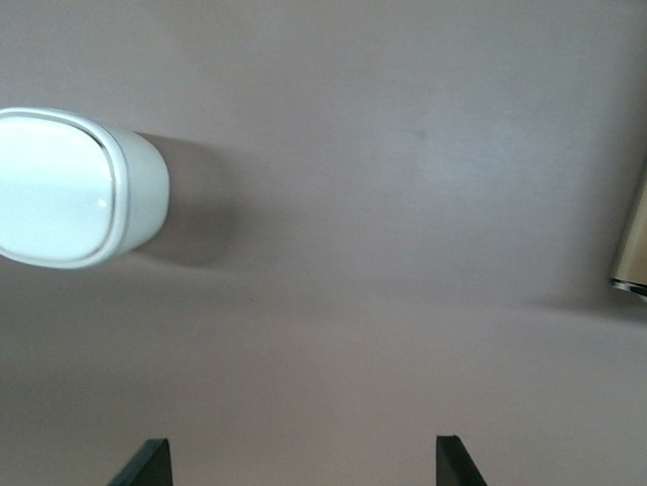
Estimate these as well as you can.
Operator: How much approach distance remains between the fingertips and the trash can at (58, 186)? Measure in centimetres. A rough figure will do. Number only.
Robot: 22
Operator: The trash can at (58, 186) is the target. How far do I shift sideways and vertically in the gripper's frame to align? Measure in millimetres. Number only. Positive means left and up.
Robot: +219, +102
